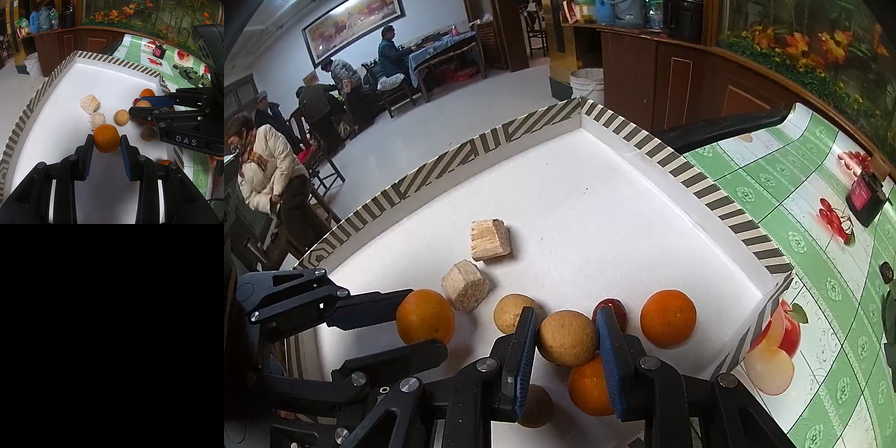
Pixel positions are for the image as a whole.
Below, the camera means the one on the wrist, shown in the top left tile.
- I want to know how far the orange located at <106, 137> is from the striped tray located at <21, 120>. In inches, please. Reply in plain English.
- Straight-line distance, the orange located at <106, 137> to the striped tray located at <21, 120>: 4.3in.
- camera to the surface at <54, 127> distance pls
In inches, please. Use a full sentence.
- The depth of the surface at <54, 127> is 5.4in.
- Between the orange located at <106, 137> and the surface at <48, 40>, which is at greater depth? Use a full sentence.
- In terms of distance to the camera, between the orange located at <106, 137> and the surface at <48, 40> the larger belongs to the surface at <48, 40>.
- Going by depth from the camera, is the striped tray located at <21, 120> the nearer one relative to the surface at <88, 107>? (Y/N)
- Y
